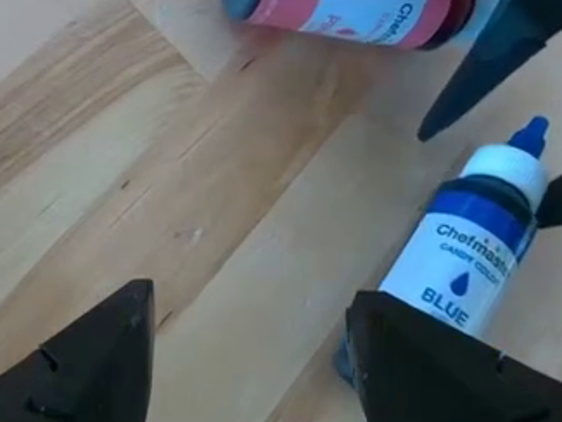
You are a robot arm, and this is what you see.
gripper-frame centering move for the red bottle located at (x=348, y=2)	right 3.3 cm and up 5.7 cm
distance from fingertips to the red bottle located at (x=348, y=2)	10.8 cm
